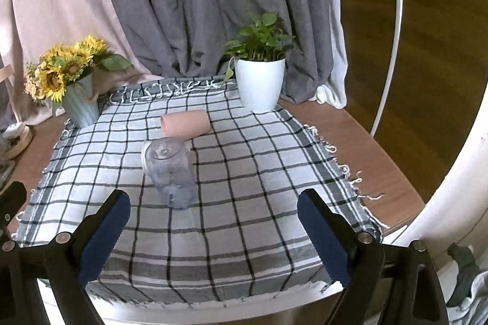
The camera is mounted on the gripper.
Would shifting the pink cup a little to the right in the picture bring it closer to the white potted plant at column 267, row 59 there?
yes
If columns are counted from the image's right edge, is the green plant at column 263, row 42's column number minus the pink cup's positive or negative?
negative
If the photo were read like a map with north at the top, which of the green plant at column 263, row 42 or the pink cup would be further north?
the green plant
